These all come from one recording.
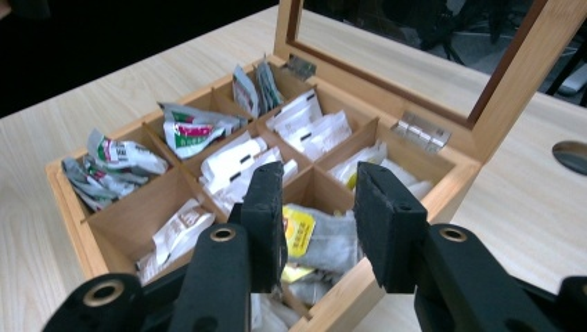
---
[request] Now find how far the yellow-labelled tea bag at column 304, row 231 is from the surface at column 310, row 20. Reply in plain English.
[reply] Somewhere around 0.210 m.
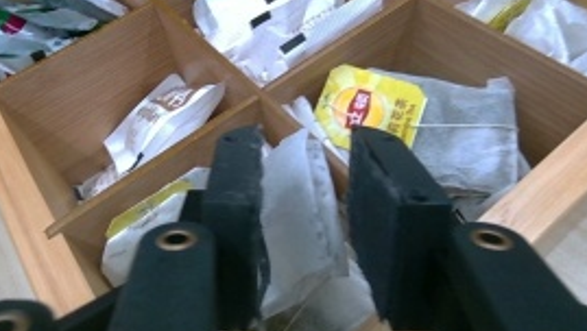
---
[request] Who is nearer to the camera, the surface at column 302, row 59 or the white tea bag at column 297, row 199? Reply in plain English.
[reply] Closer: the white tea bag at column 297, row 199
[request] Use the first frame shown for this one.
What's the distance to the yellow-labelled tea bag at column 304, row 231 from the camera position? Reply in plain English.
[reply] The yellow-labelled tea bag at column 304, row 231 sits about 0.190 m away.
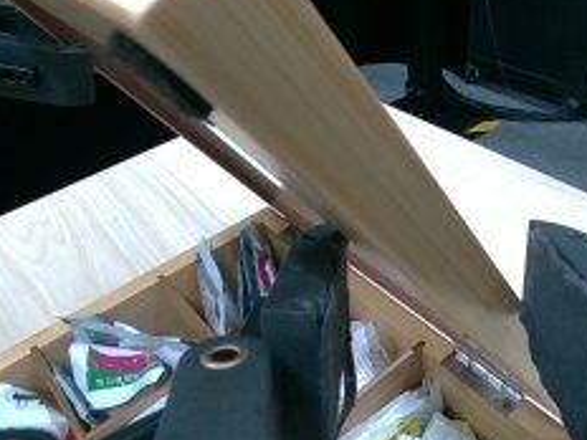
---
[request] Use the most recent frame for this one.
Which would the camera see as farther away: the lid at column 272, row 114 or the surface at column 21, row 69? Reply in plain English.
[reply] That's the surface at column 21, row 69.
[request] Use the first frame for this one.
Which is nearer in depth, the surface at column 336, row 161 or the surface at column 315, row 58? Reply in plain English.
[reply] The surface at column 336, row 161, I think.
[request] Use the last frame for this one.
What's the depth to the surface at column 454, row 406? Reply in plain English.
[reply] 0.251 m, roughly.
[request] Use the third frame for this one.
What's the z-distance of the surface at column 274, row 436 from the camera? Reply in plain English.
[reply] Roughly 0.059 m.
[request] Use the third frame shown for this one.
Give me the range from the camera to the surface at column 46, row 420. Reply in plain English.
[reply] It's 0.280 m away.
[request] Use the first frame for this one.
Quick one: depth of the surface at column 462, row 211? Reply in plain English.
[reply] Somewhere near 0.261 m.
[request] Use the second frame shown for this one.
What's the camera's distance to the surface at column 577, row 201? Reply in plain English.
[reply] 0.119 m or so.
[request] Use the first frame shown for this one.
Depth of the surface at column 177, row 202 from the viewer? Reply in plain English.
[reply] The camera is 0.235 m from the surface at column 177, row 202.
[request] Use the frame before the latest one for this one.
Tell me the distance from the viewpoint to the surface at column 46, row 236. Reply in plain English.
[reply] That's 0.122 m.
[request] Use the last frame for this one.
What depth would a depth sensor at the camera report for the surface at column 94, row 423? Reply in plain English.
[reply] The depth is 0.279 m.
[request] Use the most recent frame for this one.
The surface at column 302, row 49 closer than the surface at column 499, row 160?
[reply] Yes.
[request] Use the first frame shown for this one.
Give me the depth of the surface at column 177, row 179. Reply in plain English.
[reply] The camera is 0.223 m from the surface at column 177, row 179.
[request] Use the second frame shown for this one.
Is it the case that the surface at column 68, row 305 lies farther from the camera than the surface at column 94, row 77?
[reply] No.
